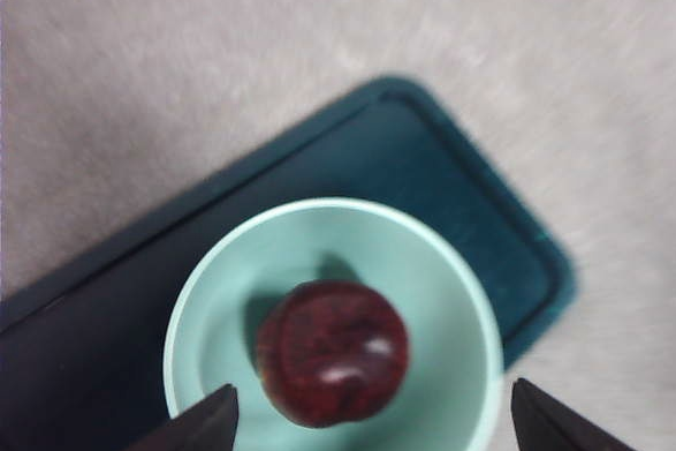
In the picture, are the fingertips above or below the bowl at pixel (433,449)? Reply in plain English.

In the picture, the fingertips are above the bowl at pixel (433,449).

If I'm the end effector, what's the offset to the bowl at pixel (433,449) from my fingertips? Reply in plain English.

Looks like 21 mm right, 65 mm down and 61 mm forward.

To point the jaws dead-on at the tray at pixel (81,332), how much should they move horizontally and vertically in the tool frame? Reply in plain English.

Aligning the claw with the tray at pixel (81,332) in the gripper frame takes 127 mm left and 33 mm down.

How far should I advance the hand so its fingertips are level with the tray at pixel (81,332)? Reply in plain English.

Approx. 96 mm.

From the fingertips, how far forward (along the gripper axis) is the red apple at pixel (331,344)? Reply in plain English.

60 mm from the fingertips.

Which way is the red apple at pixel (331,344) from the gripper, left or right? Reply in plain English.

It's left for the red apple at pixel (331,344).

